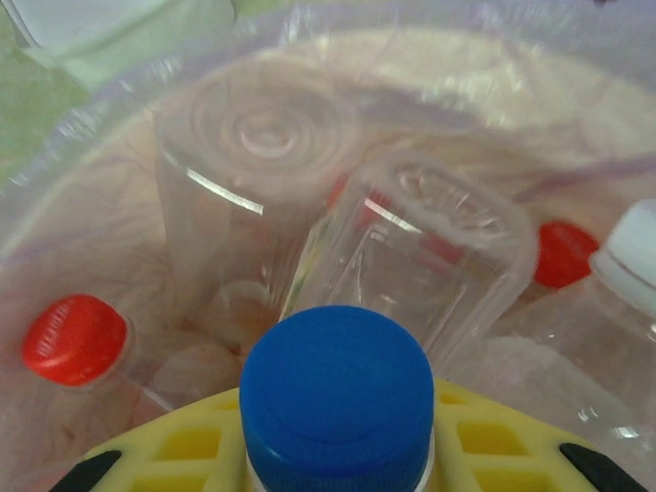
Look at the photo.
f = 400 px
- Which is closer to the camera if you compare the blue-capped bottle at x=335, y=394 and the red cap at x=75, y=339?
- The blue-capped bottle
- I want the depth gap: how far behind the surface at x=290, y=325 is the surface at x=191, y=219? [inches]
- 4.0in
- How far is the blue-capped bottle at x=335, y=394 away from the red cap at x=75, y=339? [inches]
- 4.4in
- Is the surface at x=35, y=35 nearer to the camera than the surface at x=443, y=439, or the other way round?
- The surface at x=443, y=439
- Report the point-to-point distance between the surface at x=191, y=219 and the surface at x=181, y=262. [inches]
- 1.2in
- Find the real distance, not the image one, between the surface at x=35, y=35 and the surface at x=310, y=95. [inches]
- 17.8in
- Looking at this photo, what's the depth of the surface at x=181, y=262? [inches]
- 7.7in
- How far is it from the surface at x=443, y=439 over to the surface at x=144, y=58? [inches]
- 21.3in
